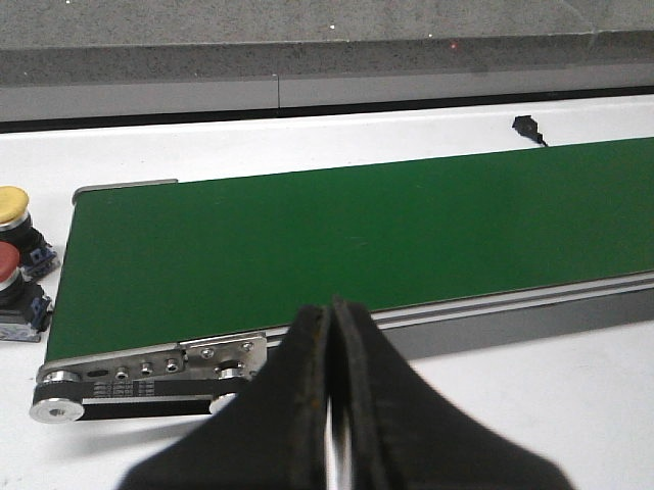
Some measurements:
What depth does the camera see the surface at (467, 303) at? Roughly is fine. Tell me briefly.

The camera sees the surface at (467, 303) at a depth of 35 centimeters.

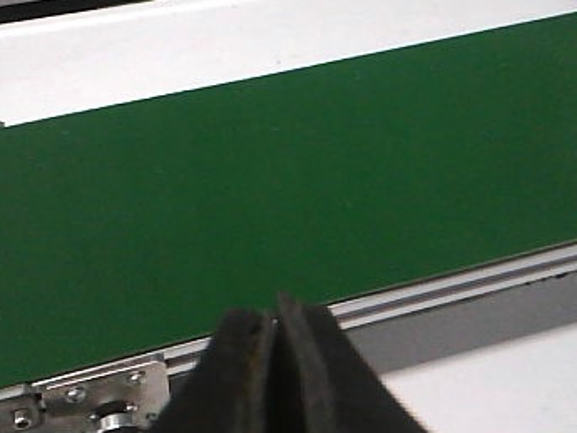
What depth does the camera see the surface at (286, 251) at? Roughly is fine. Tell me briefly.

The camera sees the surface at (286, 251) at a depth of 37 centimeters.

